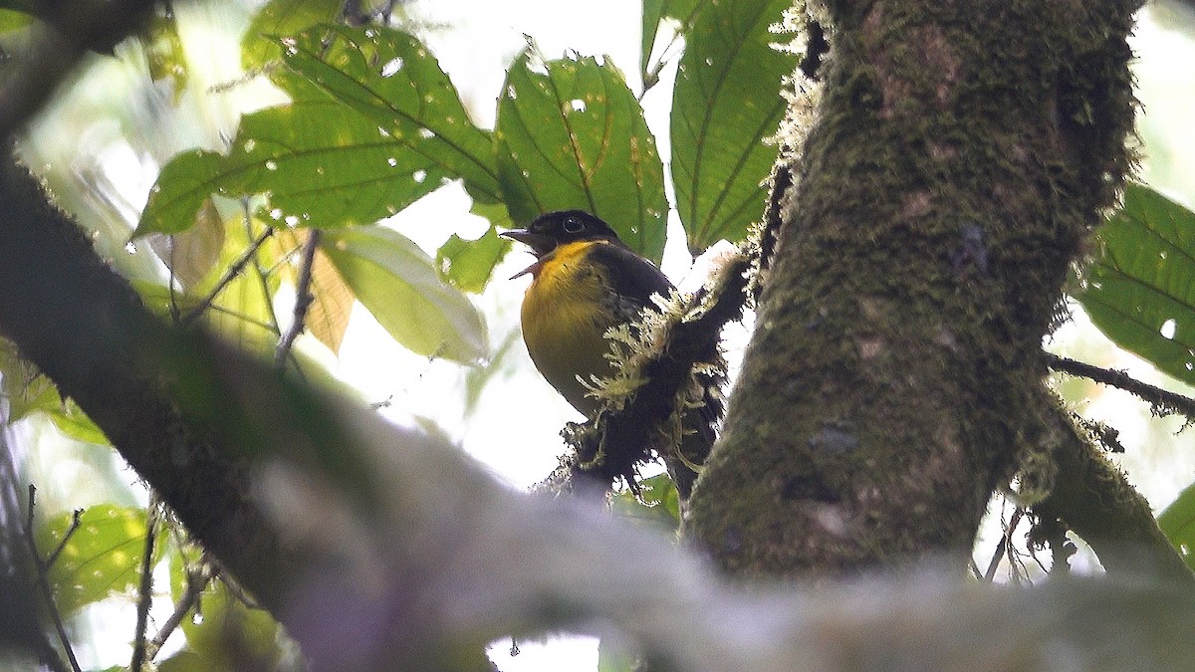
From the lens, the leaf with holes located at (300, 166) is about 91.4 cm away.
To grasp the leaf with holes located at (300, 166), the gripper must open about 7.8 cm.
